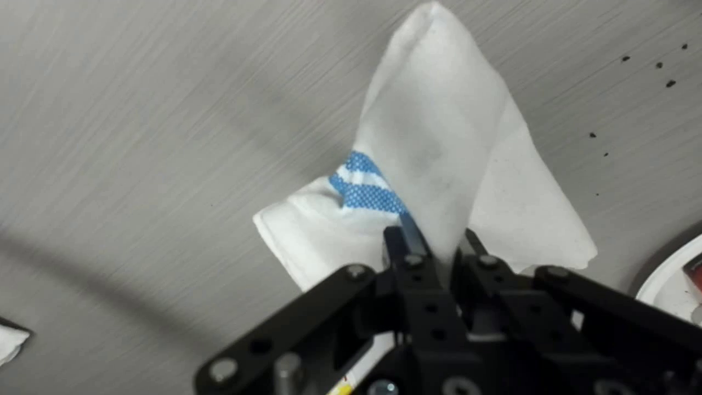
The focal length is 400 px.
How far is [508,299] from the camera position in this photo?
0.104 meters

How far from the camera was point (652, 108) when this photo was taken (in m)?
0.271

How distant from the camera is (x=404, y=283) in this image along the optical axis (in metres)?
0.117

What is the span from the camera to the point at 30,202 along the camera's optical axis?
0.349 metres

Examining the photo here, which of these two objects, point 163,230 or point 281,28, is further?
point 163,230

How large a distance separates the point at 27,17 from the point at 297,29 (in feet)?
0.563

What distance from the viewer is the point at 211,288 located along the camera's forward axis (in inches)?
16.25

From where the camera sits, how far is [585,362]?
0.079 metres

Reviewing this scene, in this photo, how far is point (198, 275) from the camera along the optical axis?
0.401 m

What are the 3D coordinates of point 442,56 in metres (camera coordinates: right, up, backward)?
(0.031, 0.049, -0.137)

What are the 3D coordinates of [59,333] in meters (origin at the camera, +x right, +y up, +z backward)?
(-0.343, -0.157, -0.473)

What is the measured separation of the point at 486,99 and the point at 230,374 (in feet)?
0.382

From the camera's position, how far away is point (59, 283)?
41.5 cm

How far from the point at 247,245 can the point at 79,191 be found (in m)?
0.145

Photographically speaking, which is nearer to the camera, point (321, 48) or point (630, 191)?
point (321, 48)

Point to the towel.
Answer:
(439, 120)

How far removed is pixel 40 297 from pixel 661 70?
23.15 inches

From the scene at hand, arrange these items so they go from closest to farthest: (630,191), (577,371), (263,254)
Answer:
(577,371), (630,191), (263,254)
